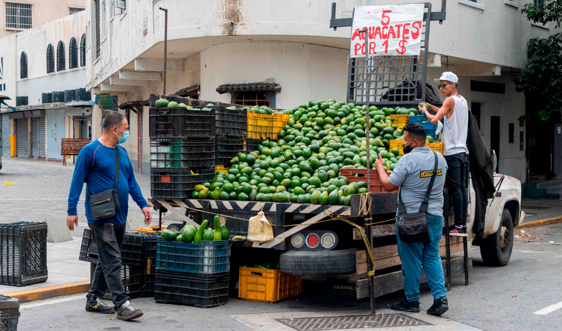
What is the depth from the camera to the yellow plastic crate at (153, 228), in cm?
765.2
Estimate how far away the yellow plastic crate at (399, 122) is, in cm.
773.4
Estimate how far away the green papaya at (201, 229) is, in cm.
630.9
